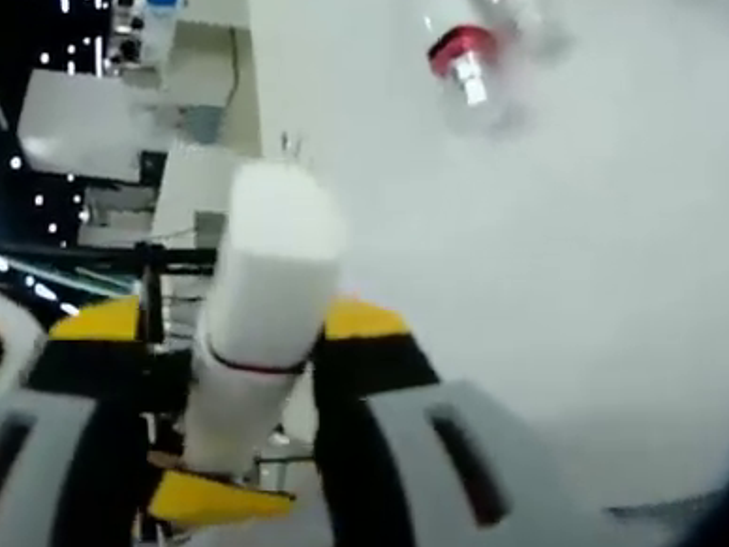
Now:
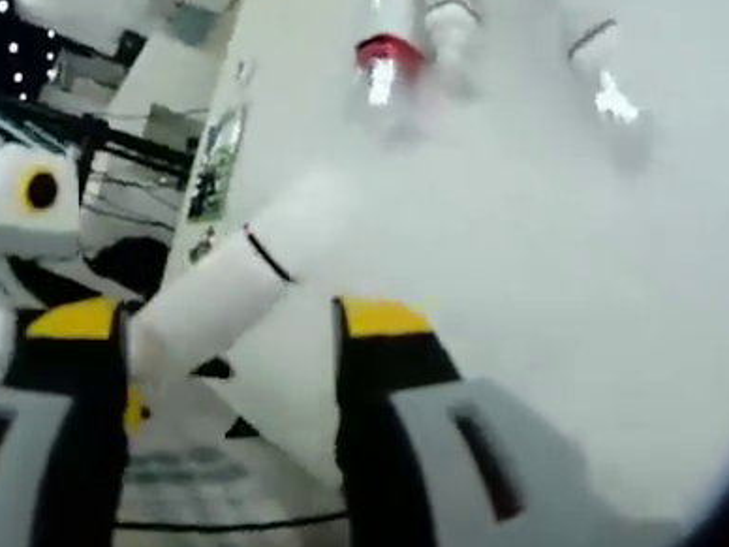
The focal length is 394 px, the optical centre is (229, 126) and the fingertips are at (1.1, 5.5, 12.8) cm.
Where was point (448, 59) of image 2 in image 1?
[531, 21]
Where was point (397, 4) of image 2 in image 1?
out of view
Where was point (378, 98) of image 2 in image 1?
[477, 96]
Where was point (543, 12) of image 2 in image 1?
out of view
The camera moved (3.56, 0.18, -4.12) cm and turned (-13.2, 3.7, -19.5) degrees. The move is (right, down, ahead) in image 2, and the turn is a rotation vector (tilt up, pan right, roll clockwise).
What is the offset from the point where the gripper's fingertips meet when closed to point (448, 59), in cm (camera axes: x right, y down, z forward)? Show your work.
Same point in image 1: (531, 21)
Lens distortion: too large to triangulate
Depth ≈ 19.1 cm
Right of the camera ≈ 12.0 cm
Down from the camera ≈ -3.7 cm
Offset = (right, down, depth) - fingertips = (12.0, -3.7, 19.1) - (1.1, 5.5, 12.8) = (10.9, -9.2, 6.3) cm
Between the fingers? no
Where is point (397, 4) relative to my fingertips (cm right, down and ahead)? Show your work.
Same point in image 1: out of view, so can't triangulate
Depth ≈ 22.5 cm
Right of the camera ≈ 10.6 cm
Down from the camera ≈ -7.7 cm
Offset = (right, down, depth) - fingertips = (10.6, -7.7, 22.5) - (1.1, 5.5, 12.8) = (9.5, -13.2, 9.7) cm
Between the fingers? no
